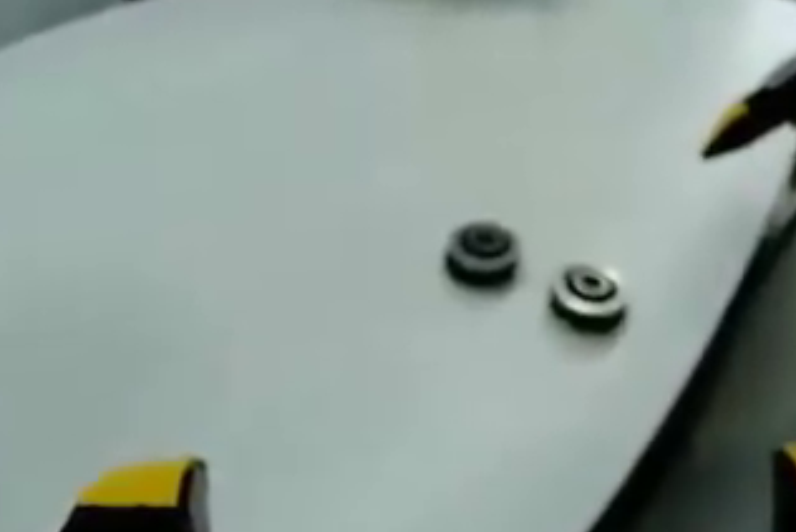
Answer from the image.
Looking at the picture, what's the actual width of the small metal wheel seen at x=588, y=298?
That'd be about 42mm.

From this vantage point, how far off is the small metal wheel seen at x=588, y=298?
Roughly 275mm from the viewpoint.

